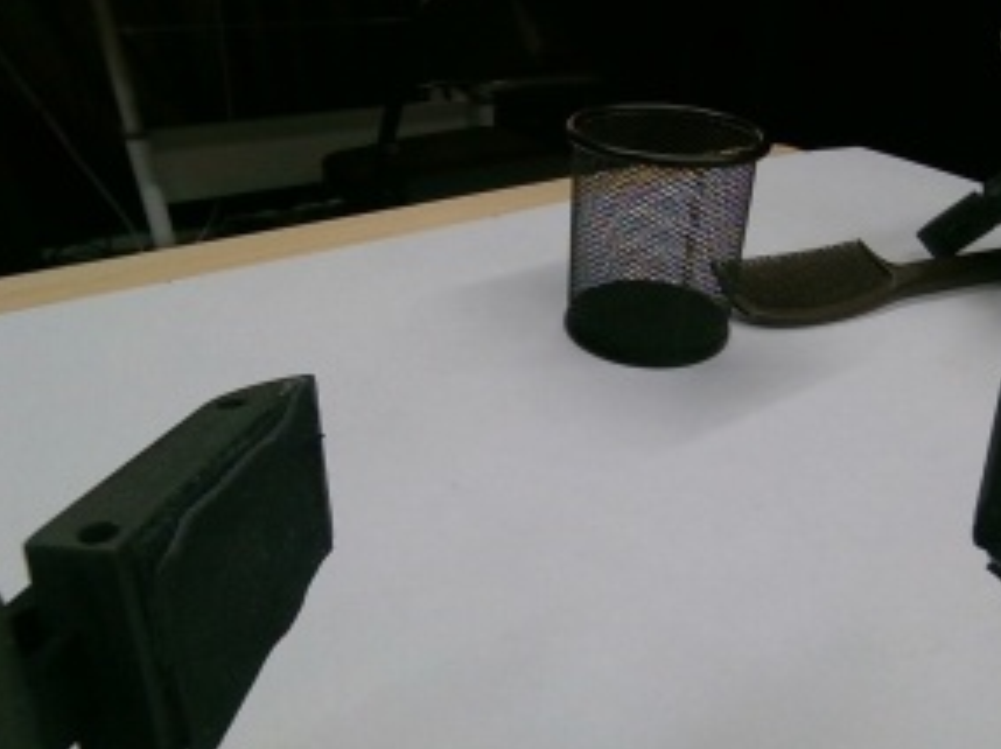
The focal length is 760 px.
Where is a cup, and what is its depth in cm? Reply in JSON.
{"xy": [663, 159], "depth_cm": 29.9}
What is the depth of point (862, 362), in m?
0.378
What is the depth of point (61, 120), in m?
1.521
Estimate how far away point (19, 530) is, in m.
0.249
